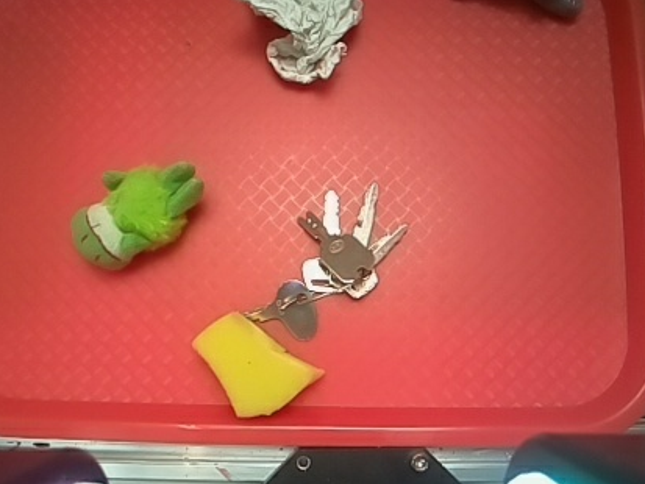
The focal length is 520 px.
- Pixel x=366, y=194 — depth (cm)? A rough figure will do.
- Estimated at 29 cm.
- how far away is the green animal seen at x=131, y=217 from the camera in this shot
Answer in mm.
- I'd say 260 mm.
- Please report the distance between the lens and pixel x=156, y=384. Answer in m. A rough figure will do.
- 0.28 m or so.
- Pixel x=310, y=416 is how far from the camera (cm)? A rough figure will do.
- Depth: 27 cm.
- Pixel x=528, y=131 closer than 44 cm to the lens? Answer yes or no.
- Yes.
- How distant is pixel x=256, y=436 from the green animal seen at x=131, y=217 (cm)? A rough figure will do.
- Just about 13 cm.
